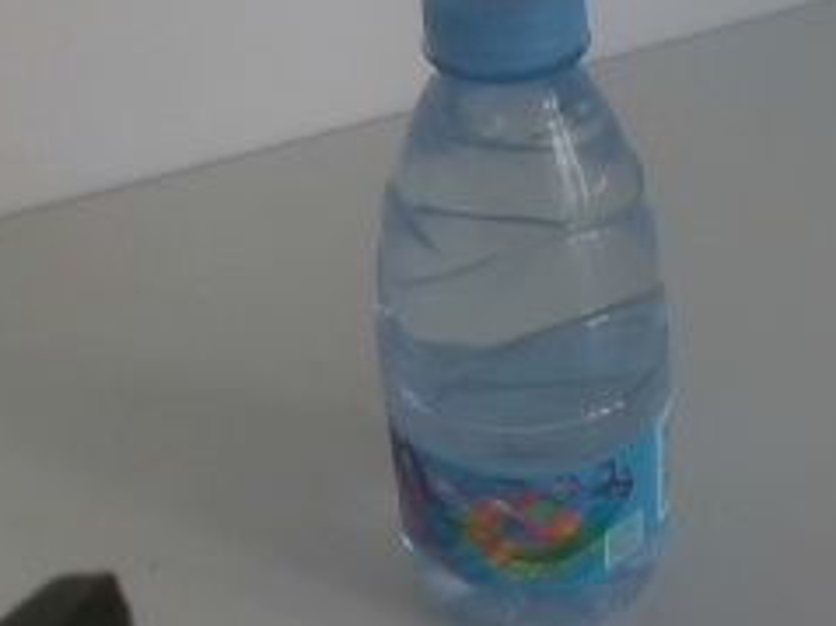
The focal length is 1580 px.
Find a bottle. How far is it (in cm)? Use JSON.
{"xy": [505, 522], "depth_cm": 34.6}
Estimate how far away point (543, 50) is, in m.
0.297
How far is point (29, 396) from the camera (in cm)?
46.0
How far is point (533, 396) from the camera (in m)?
0.324
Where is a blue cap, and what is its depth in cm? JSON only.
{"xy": [505, 5], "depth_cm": 29.5}
